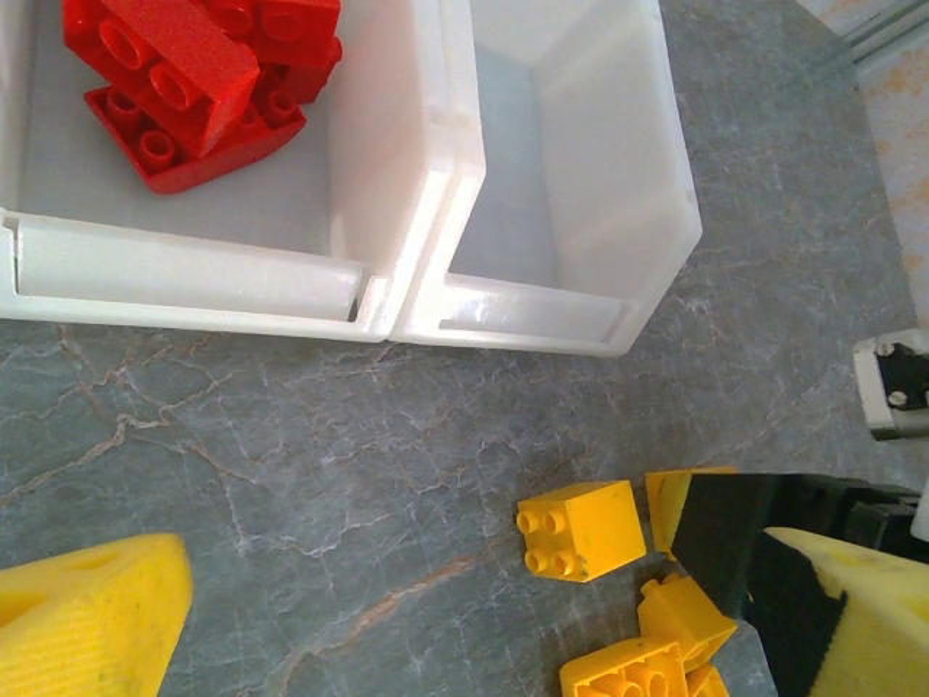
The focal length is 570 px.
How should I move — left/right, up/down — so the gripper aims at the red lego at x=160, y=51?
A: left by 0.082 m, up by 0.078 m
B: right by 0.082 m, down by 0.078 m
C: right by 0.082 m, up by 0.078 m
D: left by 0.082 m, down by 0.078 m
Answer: A
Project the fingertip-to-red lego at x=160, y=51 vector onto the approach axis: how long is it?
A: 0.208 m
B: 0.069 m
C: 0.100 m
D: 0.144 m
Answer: C
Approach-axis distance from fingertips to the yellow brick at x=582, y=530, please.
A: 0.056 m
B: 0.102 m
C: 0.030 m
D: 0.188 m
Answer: B
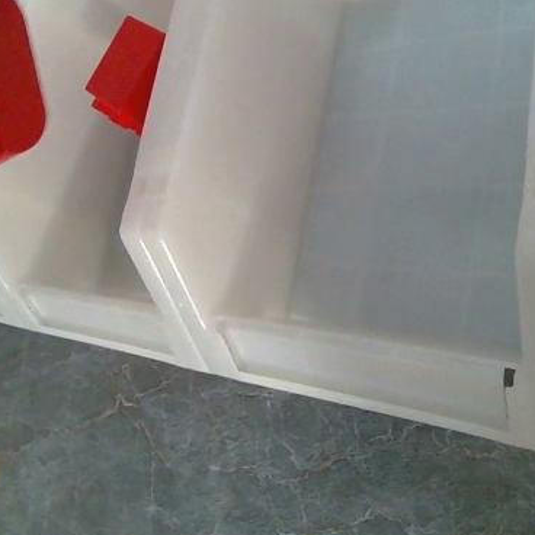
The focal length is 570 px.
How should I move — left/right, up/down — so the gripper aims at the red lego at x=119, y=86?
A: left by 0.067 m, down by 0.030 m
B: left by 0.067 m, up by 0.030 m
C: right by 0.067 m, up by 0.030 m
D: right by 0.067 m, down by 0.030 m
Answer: B
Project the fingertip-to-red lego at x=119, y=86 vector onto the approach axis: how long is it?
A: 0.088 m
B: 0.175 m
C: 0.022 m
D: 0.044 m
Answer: B
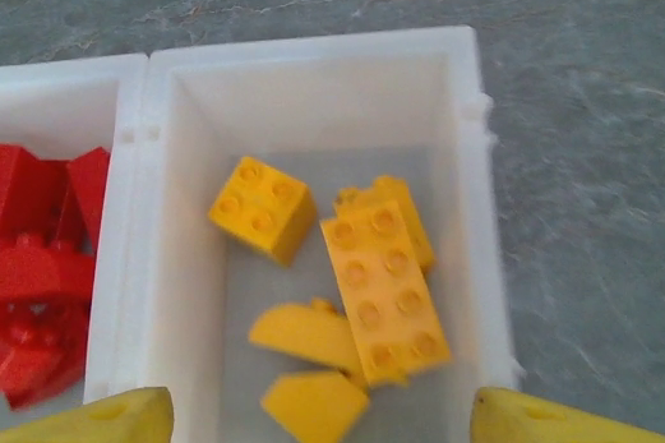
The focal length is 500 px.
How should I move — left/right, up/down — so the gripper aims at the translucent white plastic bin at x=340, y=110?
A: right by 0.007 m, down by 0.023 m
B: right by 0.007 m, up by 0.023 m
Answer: B
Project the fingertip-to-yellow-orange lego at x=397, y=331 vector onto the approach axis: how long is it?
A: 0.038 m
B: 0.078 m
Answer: B
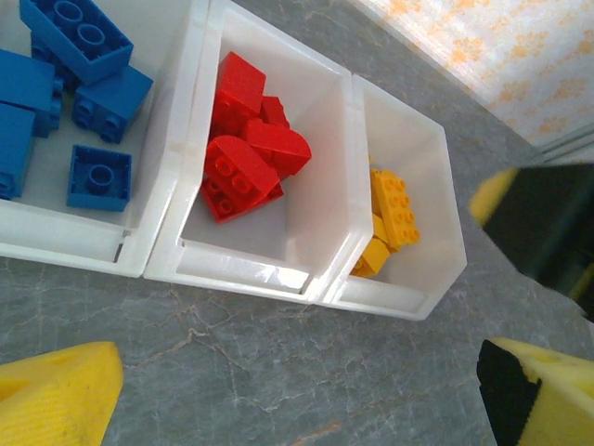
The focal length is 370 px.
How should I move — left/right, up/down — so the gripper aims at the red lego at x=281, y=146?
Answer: left by 0.011 m, up by 0.011 m
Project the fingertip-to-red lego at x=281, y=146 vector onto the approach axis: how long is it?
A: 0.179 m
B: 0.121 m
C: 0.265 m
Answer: A
